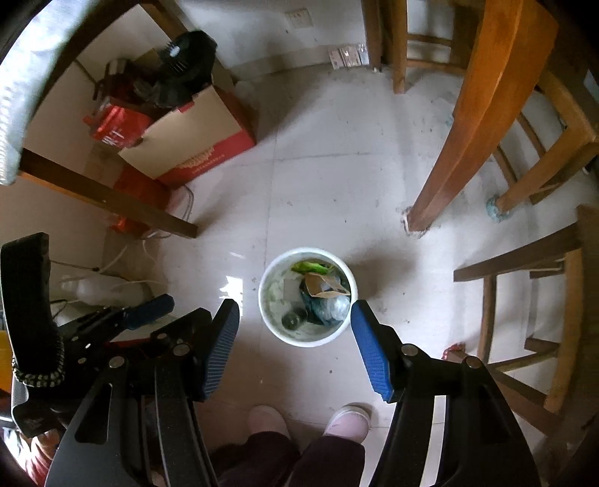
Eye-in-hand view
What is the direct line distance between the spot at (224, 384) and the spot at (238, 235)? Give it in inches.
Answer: Approximately 18.1 in
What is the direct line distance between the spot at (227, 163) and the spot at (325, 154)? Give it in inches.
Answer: Approximately 13.2 in
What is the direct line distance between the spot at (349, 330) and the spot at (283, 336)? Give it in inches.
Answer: Approximately 8.2 in
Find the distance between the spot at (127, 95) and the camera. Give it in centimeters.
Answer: Approximately 38.6 cm
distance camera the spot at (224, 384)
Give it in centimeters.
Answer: Approximately 59.4 cm
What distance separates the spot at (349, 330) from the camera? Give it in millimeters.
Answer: Approximately 531 mm
